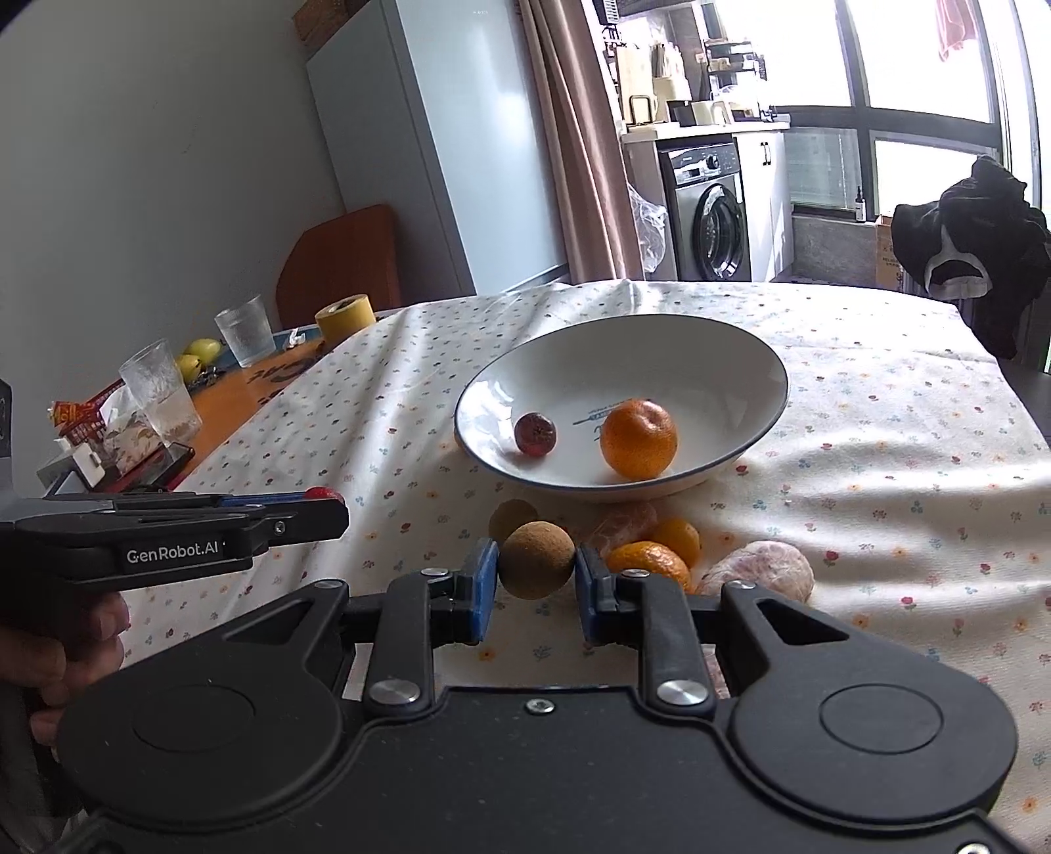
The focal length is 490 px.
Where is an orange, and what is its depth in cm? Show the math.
Position in the image: (636, 437)
Edges: (618, 473), (659, 406)
Size in the image = √((659 - 618)² + (473 - 406)²) = 79 px
Actual size ≈ 4.2 cm
Distance = focal length · actual size / size in the image = 490 · 4.2 / 79 = 26.1 cm
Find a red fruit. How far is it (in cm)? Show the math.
Position in the image: (534, 431)
Edges: (519, 419), (550, 451)
Size in the image = √((550 - 519)² + (451 - 419)²) = 45 px
Actual size ≈ 2.7 cm
Distance = focal length · actual size / size in the image = 490 · 2.7 / 45 = 29.4 cm
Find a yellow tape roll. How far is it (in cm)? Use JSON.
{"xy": [348, 315], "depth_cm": 61.5}
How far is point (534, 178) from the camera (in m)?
1.16
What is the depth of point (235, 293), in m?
1.18
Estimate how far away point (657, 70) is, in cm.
197.0
